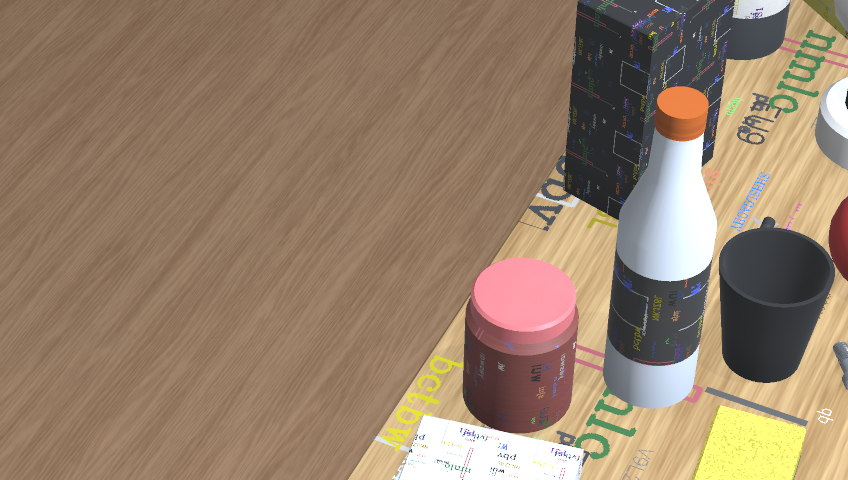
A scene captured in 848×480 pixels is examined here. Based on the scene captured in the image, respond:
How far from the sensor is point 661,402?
4.430ft

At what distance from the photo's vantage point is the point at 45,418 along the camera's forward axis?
240.8 centimetres

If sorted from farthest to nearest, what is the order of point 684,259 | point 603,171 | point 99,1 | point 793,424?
1. point 99,1
2. point 603,171
3. point 793,424
4. point 684,259

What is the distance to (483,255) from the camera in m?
2.618

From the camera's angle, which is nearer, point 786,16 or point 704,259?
point 704,259

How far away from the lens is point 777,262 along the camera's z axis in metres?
1.374

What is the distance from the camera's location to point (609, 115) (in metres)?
1.432

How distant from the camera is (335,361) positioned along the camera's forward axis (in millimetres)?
2480

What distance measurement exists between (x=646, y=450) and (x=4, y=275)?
141.8cm

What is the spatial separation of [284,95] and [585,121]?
1.430 m

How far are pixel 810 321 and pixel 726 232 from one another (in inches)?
6.30

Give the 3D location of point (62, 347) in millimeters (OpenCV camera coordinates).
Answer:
(-431, 128, 2491)

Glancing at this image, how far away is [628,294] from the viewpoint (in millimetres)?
1297

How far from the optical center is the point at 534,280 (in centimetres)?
129.9

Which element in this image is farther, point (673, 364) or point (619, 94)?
point (619, 94)

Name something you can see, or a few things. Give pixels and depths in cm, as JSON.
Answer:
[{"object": "cup", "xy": [777, 278], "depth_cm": 138.1}, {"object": "jar", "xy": [520, 345], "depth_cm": 128.0}]

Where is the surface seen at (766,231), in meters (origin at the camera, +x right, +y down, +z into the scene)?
(0.223, -0.006, 1.360)

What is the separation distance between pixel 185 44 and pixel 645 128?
1.593 metres
